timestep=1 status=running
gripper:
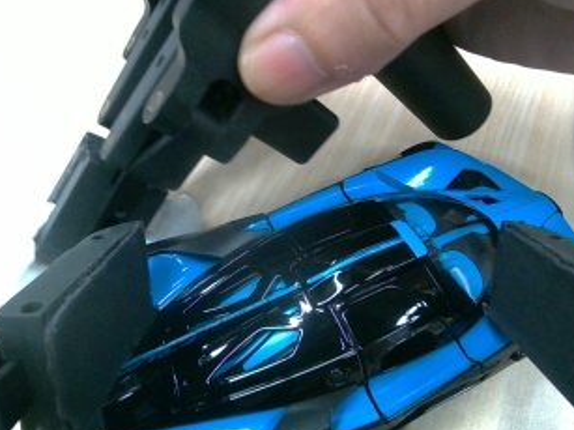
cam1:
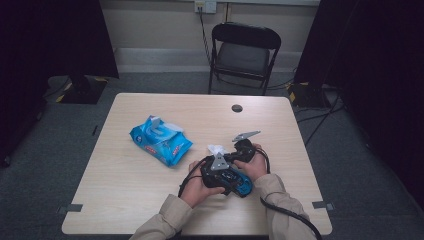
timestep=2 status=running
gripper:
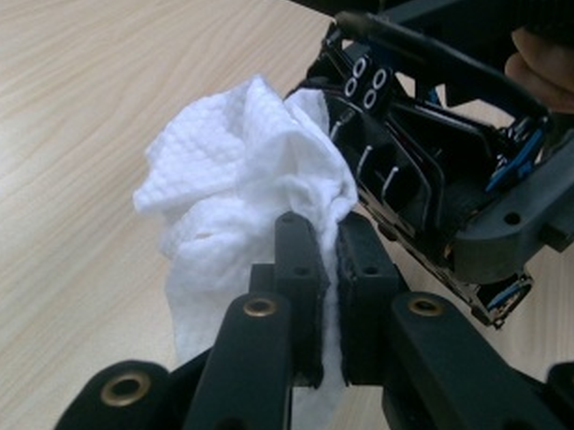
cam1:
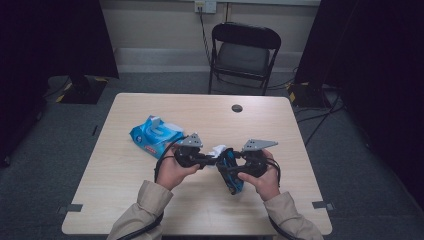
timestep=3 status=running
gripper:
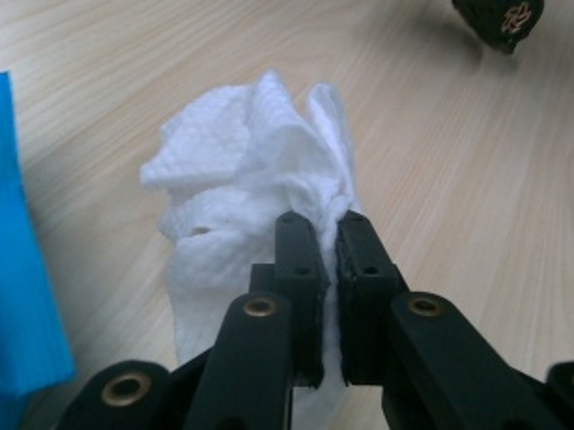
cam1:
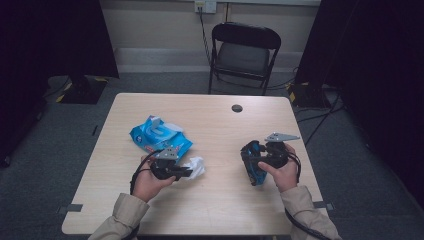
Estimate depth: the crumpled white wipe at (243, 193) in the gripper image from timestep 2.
~10.9 cm
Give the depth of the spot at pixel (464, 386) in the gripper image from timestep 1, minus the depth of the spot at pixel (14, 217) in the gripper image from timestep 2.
-11.2 cm
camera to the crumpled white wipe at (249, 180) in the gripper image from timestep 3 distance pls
~10.7 cm
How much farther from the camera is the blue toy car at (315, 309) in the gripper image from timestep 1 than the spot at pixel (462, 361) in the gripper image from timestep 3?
3.3 cm
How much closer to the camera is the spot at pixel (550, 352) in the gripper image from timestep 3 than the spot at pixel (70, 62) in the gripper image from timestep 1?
4.0 cm
